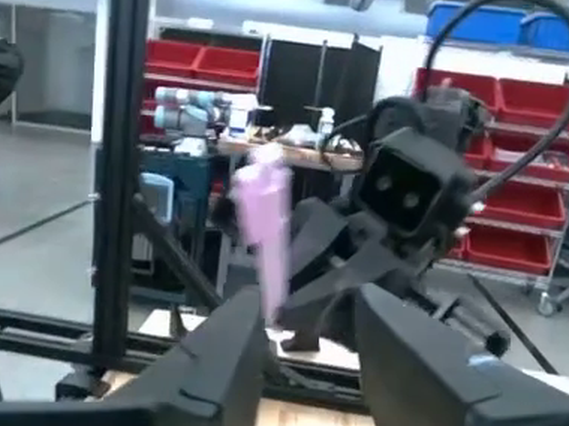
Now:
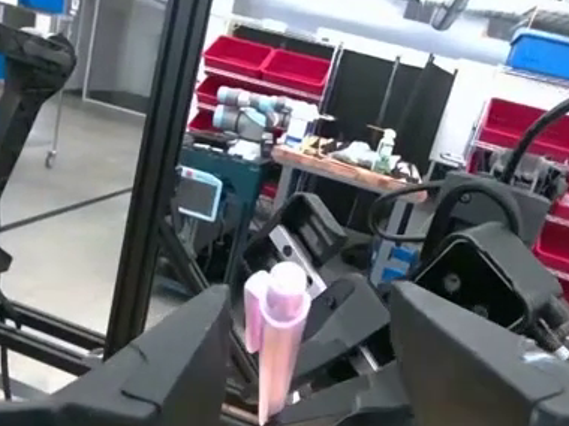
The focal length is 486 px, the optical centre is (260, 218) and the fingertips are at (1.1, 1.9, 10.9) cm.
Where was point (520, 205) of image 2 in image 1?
[430, 114]
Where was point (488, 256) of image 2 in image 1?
[405, 154]
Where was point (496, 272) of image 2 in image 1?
[413, 165]
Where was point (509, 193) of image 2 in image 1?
[420, 107]
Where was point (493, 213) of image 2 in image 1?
[407, 122]
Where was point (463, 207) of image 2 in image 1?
[381, 125]
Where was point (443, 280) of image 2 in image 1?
[376, 183]
